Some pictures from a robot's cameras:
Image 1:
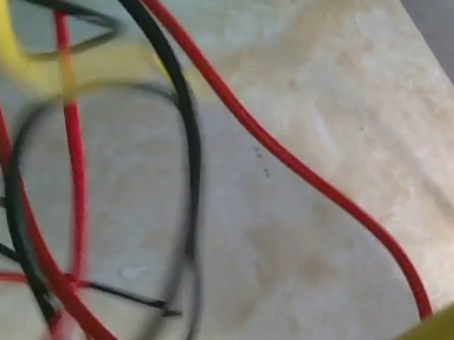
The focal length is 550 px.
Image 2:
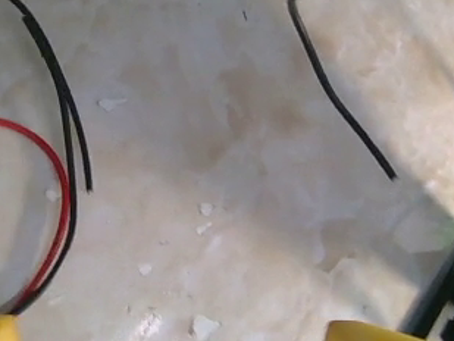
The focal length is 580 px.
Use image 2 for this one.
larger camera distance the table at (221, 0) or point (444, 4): Point (444, 4)
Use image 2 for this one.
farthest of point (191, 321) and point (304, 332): Point (304, 332)
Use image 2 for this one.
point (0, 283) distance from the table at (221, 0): 0.198m
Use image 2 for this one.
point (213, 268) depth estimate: 0.291m
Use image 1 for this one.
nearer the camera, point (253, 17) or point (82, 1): Point (82, 1)
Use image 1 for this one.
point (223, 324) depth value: 0.272m
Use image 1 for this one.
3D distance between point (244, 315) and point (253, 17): 0.216m
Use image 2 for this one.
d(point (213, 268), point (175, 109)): 0.082m
